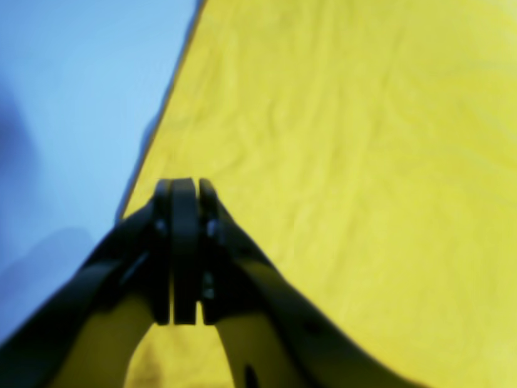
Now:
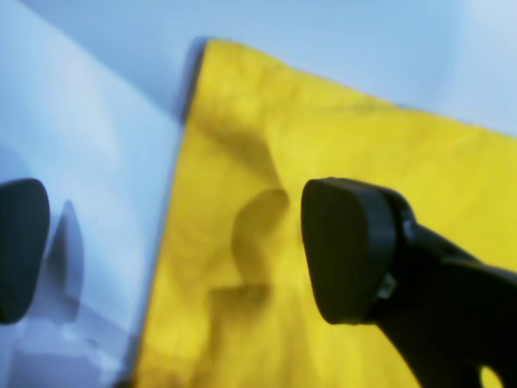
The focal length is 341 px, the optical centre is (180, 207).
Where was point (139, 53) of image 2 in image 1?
out of view
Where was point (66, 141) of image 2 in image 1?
out of view
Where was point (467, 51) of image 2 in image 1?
out of view
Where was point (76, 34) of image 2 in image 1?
out of view
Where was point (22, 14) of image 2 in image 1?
out of view
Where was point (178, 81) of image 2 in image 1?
out of view
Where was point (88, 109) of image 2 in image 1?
out of view
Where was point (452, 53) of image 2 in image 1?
out of view
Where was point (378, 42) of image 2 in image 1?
out of view
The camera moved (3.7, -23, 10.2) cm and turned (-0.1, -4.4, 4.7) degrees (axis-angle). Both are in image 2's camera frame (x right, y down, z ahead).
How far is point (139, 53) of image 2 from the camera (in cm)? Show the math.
In image 1: out of view, so can't triangulate
Depth by eye ≈ 15.8 cm
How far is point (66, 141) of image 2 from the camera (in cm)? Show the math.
In image 1: out of view, so can't triangulate
Depth by eye ≈ 15.4 cm
